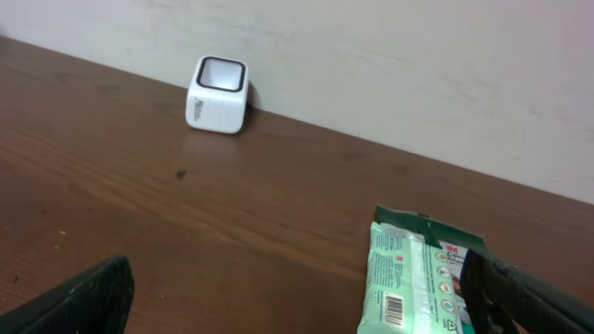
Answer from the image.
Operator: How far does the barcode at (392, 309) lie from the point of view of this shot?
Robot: 26.8 centimeters
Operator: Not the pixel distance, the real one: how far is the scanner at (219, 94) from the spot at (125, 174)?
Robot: 18.0 centimeters
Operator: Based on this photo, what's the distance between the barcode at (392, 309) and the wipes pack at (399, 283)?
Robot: 3.0 centimeters
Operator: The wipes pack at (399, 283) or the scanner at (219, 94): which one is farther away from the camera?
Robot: The scanner
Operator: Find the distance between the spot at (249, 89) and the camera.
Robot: 62.1 centimeters
